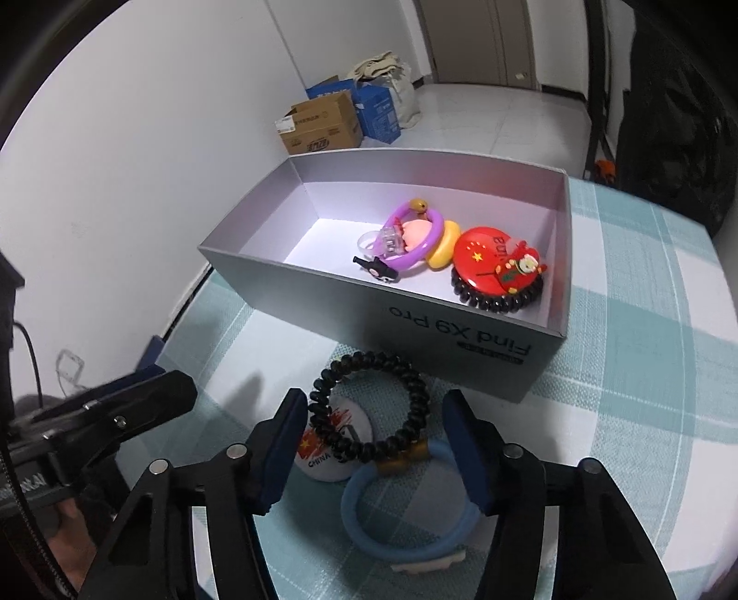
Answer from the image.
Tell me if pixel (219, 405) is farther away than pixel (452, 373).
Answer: Yes.
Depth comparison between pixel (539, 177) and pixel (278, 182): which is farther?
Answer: pixel (278, 182)
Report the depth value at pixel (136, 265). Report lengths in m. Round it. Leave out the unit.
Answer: 0.62
